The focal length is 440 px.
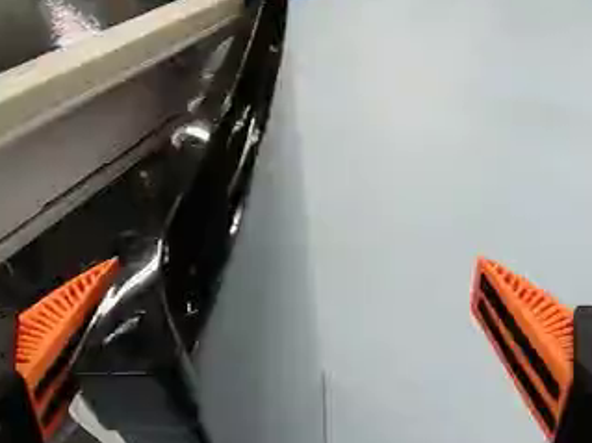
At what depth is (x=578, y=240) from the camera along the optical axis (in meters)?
1.19

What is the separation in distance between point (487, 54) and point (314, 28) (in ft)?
3.40

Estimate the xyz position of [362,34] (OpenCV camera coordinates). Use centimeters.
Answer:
(39.0, -109.4, 248.4)

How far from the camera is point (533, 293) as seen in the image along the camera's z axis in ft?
0.50

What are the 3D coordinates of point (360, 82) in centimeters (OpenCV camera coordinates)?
(30.1, -64.5, 199.4)

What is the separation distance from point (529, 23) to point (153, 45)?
270.8 centimetres

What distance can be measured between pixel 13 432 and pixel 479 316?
0.16m

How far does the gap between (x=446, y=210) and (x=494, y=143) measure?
440mm

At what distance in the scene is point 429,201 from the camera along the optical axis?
1.34 metres

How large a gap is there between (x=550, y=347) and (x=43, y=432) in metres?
0.15

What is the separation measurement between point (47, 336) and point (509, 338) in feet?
0.48

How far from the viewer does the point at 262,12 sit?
0.42 meters

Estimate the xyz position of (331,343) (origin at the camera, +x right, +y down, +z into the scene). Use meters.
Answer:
(0.077, 0.264, 1.003)

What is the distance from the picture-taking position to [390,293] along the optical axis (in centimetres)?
108.6

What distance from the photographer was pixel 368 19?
2.68 meters

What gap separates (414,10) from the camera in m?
2.75

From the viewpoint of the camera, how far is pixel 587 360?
4.74 inches

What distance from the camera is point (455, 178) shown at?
1412 mm
